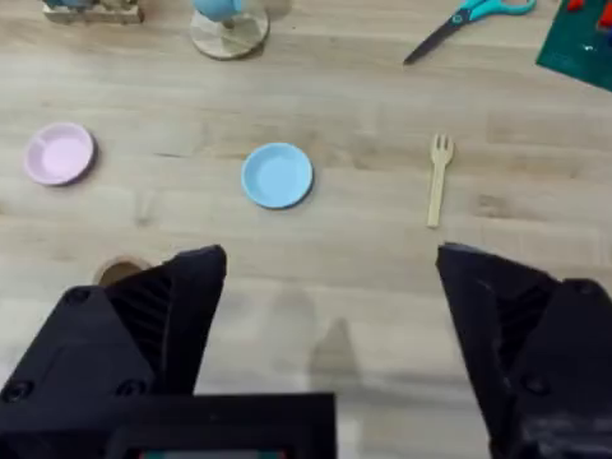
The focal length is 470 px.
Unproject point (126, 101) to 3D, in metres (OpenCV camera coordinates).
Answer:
(-0.218, -0.156, 0.577)

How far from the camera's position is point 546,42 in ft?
1.827

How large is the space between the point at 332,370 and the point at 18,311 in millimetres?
334

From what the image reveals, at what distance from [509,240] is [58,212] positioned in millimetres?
497

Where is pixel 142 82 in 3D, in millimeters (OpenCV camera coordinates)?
(-202, -182, 585)

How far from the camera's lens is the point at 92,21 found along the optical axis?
0.618 meters

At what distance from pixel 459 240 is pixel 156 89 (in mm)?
402

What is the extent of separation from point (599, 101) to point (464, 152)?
0.576 ft

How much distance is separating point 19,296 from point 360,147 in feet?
1.318

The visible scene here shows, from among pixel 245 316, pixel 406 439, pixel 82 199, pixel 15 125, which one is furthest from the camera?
pixel 15 125

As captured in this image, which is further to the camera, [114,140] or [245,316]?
[114,140]

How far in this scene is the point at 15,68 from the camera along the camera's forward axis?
1.990 feet

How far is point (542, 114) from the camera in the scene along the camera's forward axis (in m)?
0.528

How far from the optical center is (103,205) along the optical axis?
0.535m

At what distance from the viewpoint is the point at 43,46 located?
2.014ft

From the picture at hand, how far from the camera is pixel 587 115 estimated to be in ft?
1.717

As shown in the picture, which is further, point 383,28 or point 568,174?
point 383,28

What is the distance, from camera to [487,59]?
0.558 m

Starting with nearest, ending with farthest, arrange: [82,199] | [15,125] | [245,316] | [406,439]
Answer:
1. [406,439]
2. [245,316]
3. [82,199]
4. [15,125]

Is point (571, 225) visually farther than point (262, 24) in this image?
No

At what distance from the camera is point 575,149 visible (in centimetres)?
51.1

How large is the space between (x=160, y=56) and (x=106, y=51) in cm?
7.1

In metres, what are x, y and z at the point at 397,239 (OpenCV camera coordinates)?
(0.098, 0.010, 0.496)
